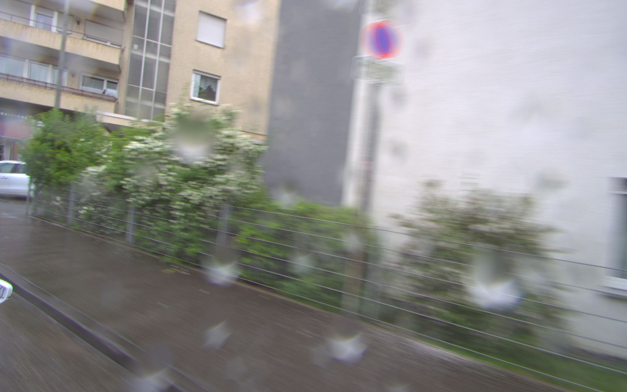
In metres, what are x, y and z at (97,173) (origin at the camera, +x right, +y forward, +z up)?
(-4.72, 6.98, 0.65)

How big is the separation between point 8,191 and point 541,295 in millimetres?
16675

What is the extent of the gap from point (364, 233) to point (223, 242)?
7.52ft

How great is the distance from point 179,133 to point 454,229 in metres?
4.79

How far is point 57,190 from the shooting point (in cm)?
800

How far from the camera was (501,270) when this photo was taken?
11.9 feet

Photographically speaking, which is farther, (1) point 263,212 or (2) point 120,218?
(2) point 120,218

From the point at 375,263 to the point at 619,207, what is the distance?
3.32 meters

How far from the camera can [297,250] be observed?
474cm

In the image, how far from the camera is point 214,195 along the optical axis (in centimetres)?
497

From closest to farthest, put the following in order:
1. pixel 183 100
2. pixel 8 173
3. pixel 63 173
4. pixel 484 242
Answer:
pixel 484 242 → pixel 183 100 → pixel 63 173 → pixel 8 173

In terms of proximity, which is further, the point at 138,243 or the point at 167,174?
the point at 138,243

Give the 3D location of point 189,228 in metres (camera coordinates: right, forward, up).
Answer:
(-2.16, 5.54, -0.40)

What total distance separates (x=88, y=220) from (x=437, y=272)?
7.53 metres

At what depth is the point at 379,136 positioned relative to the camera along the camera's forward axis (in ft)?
19.2

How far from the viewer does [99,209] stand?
7.16 m

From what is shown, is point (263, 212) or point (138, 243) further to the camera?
point (138, 243)

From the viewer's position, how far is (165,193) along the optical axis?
224 inches

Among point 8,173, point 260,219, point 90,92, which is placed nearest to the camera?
point 260,219

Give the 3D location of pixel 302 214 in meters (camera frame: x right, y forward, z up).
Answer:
(-0.19, 4.71, -0.13)

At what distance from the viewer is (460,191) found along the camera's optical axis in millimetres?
5153

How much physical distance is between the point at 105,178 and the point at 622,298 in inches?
337

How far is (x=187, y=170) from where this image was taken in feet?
18.6
